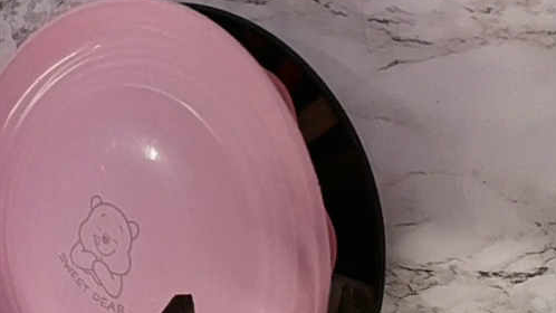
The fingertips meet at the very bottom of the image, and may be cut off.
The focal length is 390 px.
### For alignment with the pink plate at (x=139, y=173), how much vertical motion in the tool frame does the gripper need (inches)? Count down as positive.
-0.1

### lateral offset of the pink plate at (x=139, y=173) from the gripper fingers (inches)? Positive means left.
1.9

